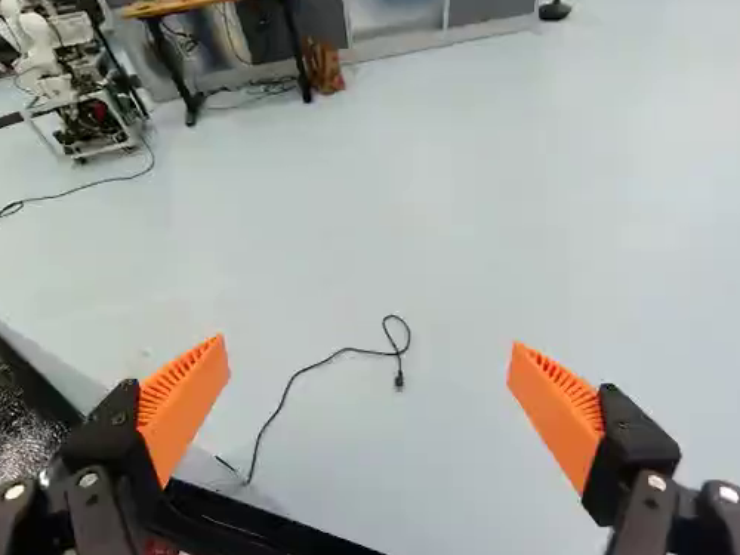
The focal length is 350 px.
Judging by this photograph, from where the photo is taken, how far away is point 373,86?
274.3 centimetres

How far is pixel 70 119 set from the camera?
2.250 metres

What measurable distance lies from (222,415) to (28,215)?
191.3cm

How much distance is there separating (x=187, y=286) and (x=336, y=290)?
0.671 meters

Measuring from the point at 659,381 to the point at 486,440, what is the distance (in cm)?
58.5

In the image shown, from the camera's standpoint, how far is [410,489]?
3.219 feet

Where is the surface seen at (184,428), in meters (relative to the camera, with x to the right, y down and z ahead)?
(-0.072, 0.059, 0.138)

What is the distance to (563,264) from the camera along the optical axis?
56.13 inches

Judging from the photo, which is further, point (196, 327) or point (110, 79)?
point (110, 79)

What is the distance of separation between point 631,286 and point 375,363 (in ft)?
3.309

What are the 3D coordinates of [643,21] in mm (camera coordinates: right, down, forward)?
(2536, -2377, 3142)

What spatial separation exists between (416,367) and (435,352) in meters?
0.088

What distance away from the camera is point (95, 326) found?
146.8cm

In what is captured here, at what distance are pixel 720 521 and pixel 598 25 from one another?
439.2cm

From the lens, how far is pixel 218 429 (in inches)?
44.97

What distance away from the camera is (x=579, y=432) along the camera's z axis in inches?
4.82

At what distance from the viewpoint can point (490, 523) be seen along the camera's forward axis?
911mm

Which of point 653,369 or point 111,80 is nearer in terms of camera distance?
point 653,369

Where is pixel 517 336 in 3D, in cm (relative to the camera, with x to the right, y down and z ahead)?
(51.7, 20.9, 123.8)

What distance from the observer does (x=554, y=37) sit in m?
3.063

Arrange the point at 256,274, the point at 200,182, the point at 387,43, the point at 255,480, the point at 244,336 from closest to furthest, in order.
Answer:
1. the point at 255,480
2. the point at 244,336
3. the point at 256,274
4. the point at 200,182
5. the point at 387,43

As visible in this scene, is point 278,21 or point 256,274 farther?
point 278,21

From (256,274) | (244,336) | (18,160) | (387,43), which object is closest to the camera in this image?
(244,336)
